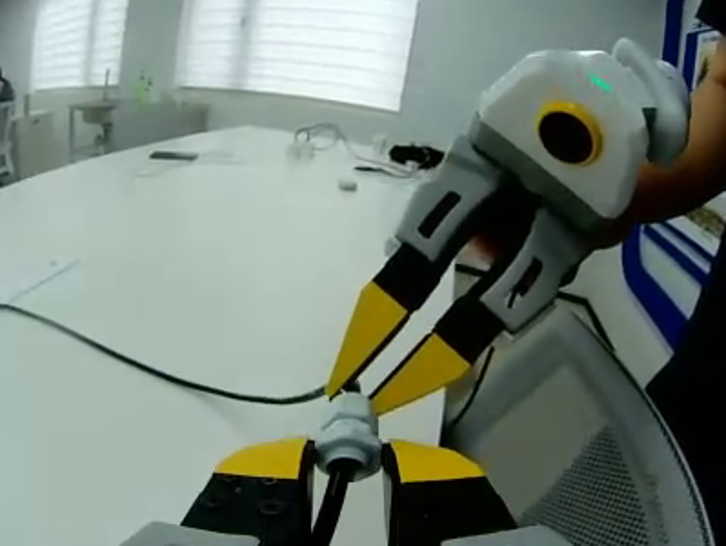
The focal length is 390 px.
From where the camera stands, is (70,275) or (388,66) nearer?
(70,275)

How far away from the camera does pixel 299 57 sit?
2.266 metres

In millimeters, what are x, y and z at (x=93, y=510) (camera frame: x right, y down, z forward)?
(-207, 187, 201)

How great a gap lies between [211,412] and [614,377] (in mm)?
348

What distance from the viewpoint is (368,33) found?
2099 mm

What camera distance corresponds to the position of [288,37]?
2.218m

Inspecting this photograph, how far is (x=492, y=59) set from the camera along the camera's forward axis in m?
1.924

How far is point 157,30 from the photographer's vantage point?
2.365 meters

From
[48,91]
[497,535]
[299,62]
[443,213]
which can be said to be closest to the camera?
[497,535]

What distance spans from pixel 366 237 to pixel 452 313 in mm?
643

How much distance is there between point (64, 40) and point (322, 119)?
318.1 cm

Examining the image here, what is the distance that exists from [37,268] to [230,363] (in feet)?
1.293

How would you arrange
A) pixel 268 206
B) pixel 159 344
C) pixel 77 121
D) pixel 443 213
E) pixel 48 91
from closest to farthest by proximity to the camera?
pixel 443 213, pixel 159 344, pixel 268 206, pixel 77 121, pixel 48 91

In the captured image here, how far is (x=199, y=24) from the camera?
2.293m

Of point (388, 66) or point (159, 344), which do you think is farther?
point (388, 66)

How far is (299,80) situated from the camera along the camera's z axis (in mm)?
2333

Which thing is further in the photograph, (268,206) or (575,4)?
(575,4)

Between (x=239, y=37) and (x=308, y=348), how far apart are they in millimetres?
2679

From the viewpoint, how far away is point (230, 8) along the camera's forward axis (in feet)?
7.214

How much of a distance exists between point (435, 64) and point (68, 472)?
2.413 metres

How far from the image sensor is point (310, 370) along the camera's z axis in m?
0.413

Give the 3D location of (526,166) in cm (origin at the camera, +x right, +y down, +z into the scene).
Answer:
(7.4, -4.7, 15.7)

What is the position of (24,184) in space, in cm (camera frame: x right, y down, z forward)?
(-96.4, -25.1, 76.0)
